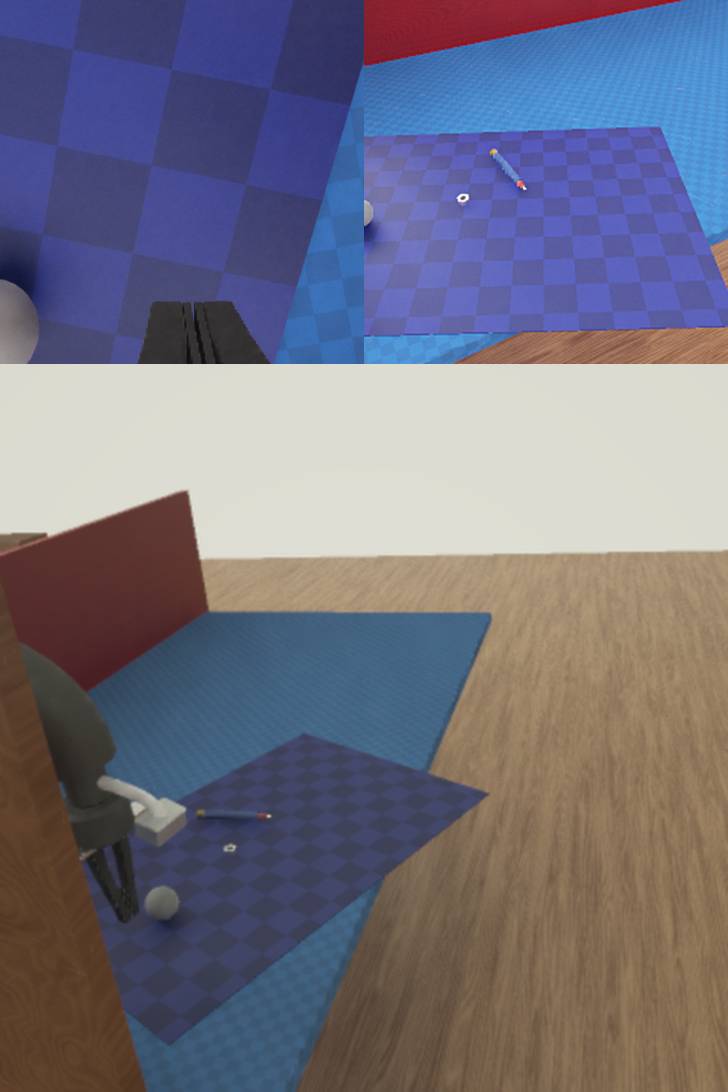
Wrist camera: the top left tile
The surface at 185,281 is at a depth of 223 millimeters.
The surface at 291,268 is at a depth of 223 millimeters.
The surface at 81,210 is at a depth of 213 millimeters.
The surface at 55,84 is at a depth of 198 millimeters.
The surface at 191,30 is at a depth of 195 millimeters.
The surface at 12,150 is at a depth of 205 millimeters.
